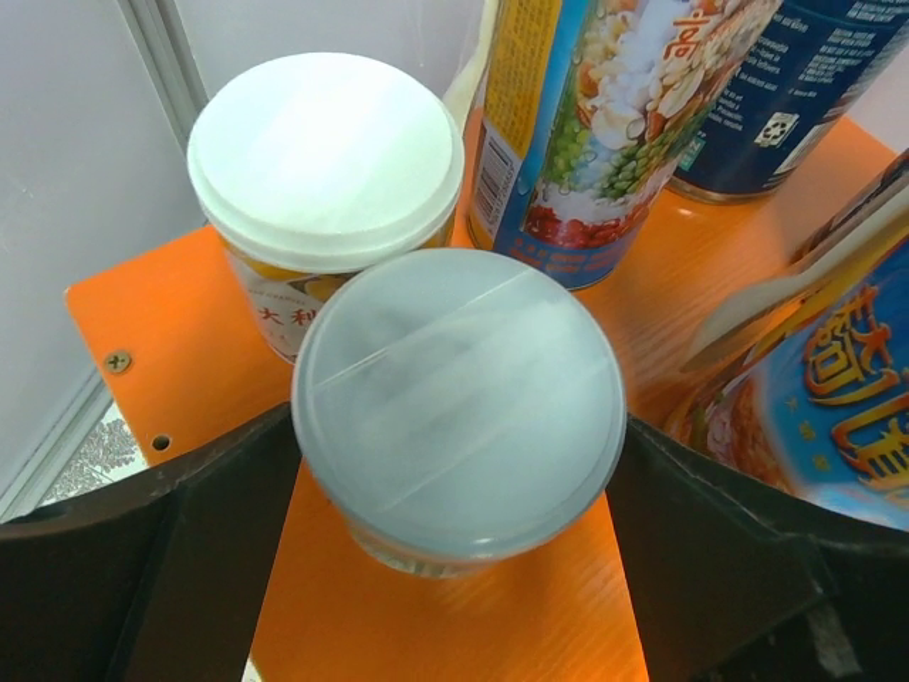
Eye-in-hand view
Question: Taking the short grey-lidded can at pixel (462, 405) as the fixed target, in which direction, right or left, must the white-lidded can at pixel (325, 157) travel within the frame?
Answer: Right

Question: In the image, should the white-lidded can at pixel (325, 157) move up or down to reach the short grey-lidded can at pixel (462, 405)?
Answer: Down

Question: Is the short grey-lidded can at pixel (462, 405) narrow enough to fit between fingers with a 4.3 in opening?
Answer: Yes

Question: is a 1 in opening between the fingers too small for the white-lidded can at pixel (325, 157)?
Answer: Yes

